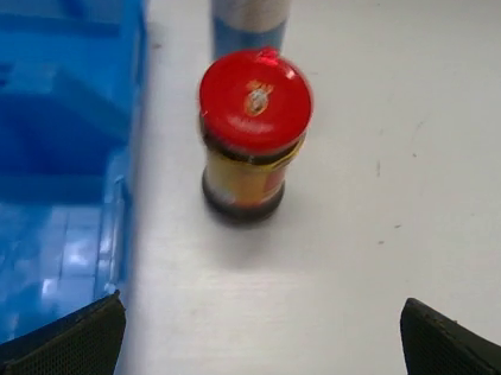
With the gripper opened to 42 mm, will the red-lidded jar fit between the fingers? Return a boolean.
False
Could you check which is nearer to the camera, the blue bin or the red-lidded jar?
The red-lidded jar
